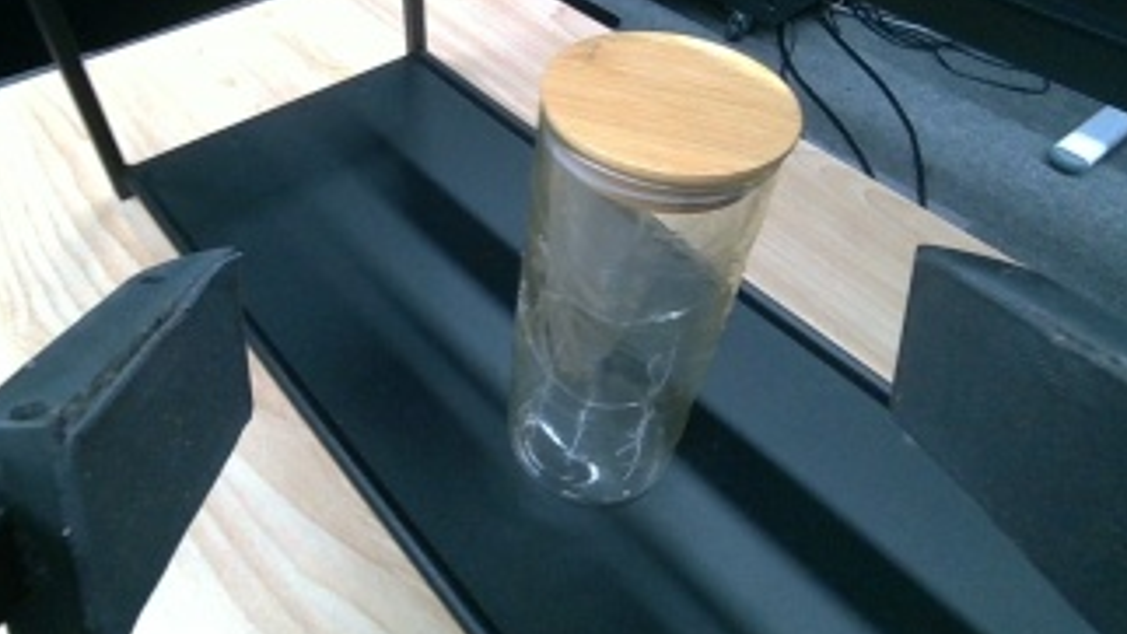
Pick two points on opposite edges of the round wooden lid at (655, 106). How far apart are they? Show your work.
Real size ~ 6.6 cm
Opposite edges: (543, 84), (800, 135)
Size in the image = sqrt((800 - 543)**2 + (135 - 84)**2) = 262 px
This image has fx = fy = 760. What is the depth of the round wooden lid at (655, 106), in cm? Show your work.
Distance = focal length * real size / size in the image = 760 * 6.6 / 262 = 19.1 cm
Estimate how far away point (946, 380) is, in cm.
8.5
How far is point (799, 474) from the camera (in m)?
0.291
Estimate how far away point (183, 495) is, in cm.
7.9
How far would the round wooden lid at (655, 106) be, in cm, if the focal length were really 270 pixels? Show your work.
Distance = focal length * real size / size in the image = 270 * 6.6 / 262 = 6.8 cm
